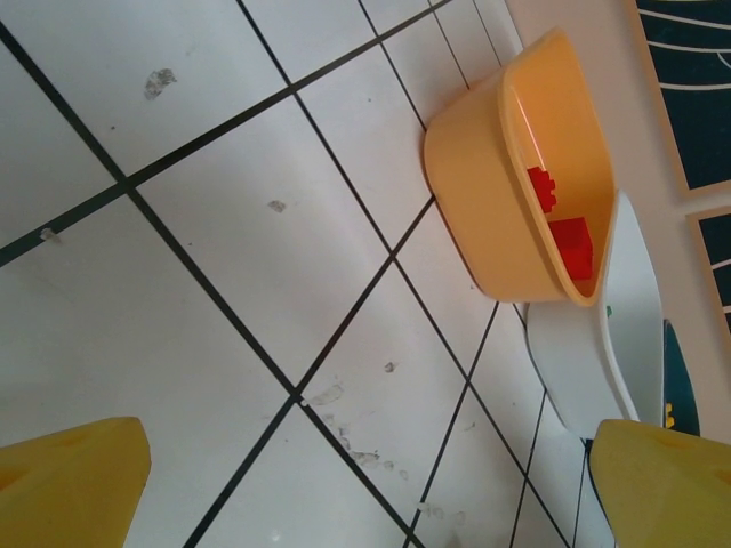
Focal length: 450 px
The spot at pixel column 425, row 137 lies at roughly 0.30 m from the camera.
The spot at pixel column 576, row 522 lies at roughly 0.38 m from the camera.
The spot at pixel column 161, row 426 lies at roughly 0.14 m from the camera.
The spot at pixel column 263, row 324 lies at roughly 0.18 m from the camera.
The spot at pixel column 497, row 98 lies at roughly 0.25 m from the camera.
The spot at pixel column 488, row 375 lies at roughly 0.31 m from the camera.
